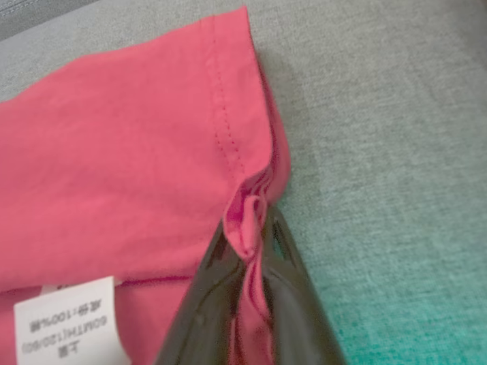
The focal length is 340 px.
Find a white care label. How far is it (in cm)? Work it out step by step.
Location: (70, 338)
Edges: (17, 359), (120, 339)
Span in the image = √((120 − 17)² + (359 − 339)²) = 105 px
Physical span ≈ 2.5 cm
Distance = focal length × physical span ÷ span in the image = 340 × 2.5 ÷ 105 = 8.1 cm
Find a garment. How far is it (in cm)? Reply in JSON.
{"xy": [84, 144], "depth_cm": 12.2}
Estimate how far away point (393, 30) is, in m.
0.128
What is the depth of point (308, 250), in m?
0.095
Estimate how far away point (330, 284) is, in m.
0.089
